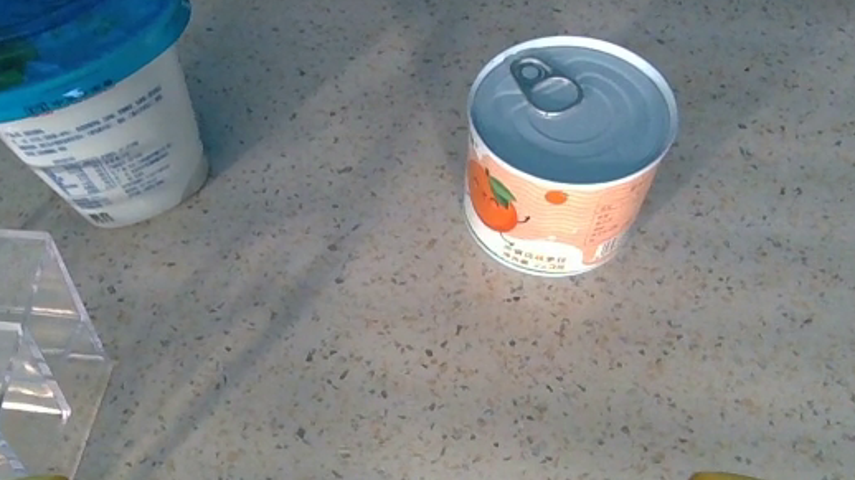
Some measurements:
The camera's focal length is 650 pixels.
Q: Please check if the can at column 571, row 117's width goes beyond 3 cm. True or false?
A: True.
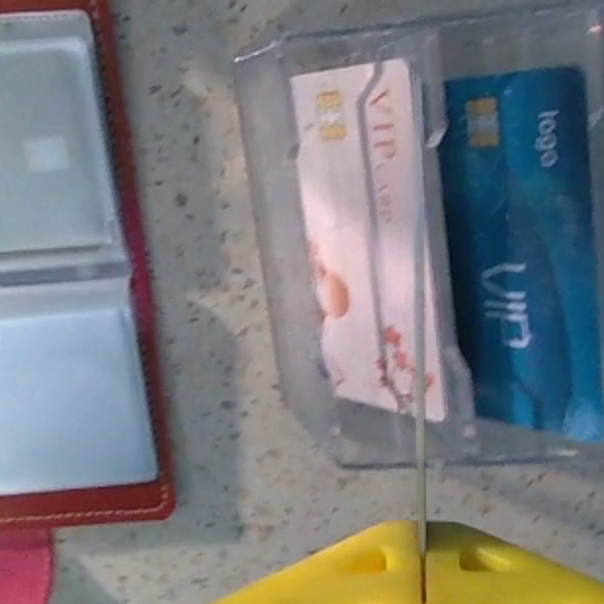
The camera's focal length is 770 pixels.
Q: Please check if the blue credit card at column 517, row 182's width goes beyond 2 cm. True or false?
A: True.
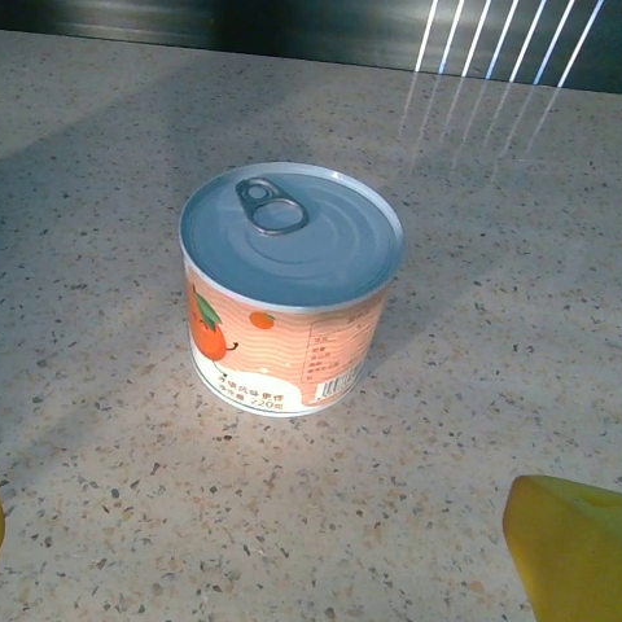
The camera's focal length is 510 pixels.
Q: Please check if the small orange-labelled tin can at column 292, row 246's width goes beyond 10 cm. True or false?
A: False.
